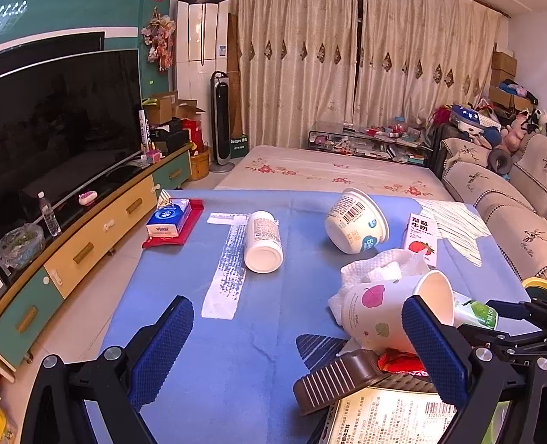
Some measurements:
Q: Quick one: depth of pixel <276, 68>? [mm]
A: Pixel <276, 68> sits about 2366 mm away.
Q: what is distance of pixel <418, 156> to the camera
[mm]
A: Maybe 2184 mm.
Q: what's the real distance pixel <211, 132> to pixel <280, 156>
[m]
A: My estimate is 0.718 m.
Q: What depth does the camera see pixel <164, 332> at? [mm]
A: It's about 81 mm away.
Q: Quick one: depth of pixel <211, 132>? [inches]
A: The depth is 92.6 in.
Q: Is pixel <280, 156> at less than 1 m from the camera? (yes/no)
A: no
